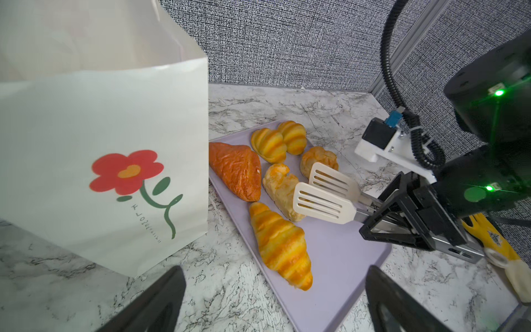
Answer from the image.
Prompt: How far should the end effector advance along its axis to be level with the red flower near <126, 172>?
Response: Something like 1.7 in.

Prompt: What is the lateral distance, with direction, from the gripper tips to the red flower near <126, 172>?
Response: For the red flower near <126, 172>: 3.6 in to the left.

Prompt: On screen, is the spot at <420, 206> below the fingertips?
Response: No.

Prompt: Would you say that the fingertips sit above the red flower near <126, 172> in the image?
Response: No.

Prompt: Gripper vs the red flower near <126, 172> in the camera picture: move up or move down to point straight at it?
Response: Up in the wrist-cam view.

